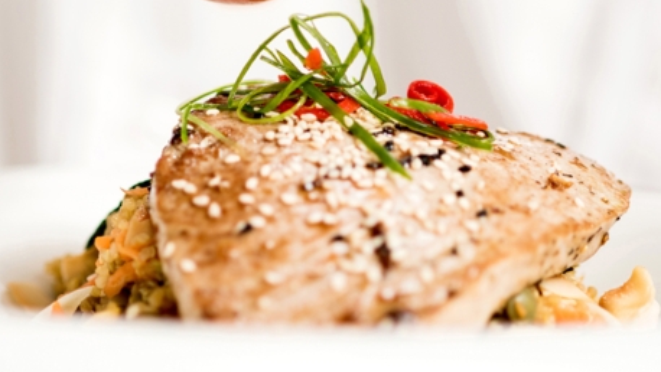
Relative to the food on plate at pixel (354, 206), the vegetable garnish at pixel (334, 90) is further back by 4 centimeters.
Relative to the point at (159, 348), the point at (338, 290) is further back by 5 centimeters.
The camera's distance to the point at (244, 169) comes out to 26 centimeters.
